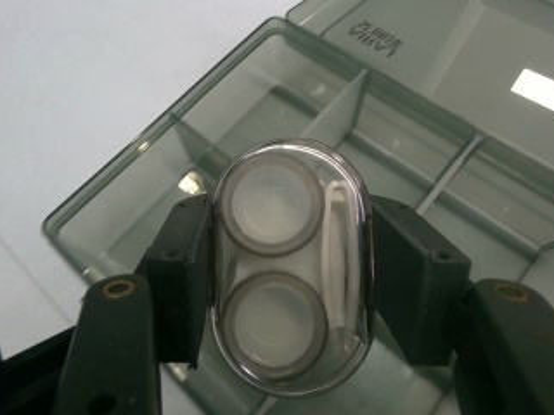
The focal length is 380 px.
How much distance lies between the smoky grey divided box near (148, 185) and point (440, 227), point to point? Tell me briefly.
13.0 cm

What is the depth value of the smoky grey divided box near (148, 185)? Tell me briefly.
That's 17.0 cm.

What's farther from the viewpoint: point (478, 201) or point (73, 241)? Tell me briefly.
That's point (478, 201).

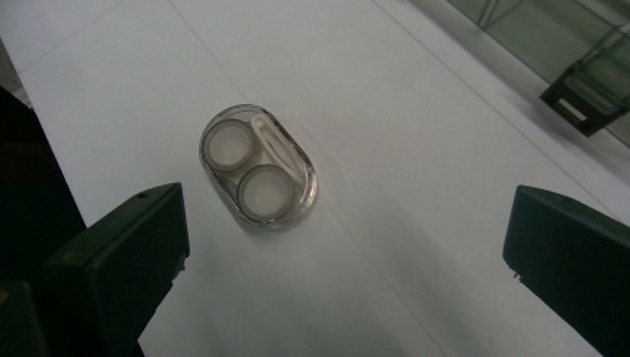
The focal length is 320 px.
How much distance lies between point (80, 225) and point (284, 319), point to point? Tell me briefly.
12.3 cm

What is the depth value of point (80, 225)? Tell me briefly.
That's 17.4 cm.

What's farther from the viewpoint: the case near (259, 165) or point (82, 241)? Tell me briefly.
That's the case near (259, 165).

